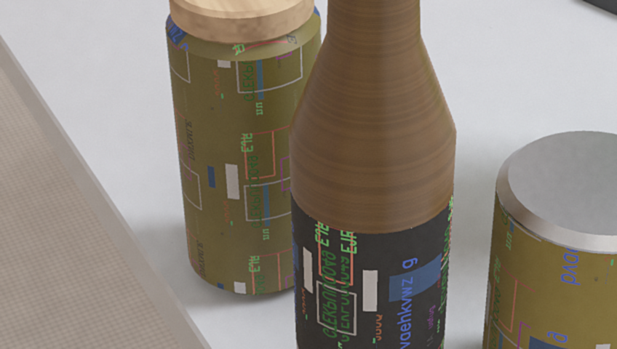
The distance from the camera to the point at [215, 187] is 53.7 centimetres.
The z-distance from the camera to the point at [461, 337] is 55.2 centimetres.
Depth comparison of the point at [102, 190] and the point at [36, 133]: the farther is the point at [36, 133].
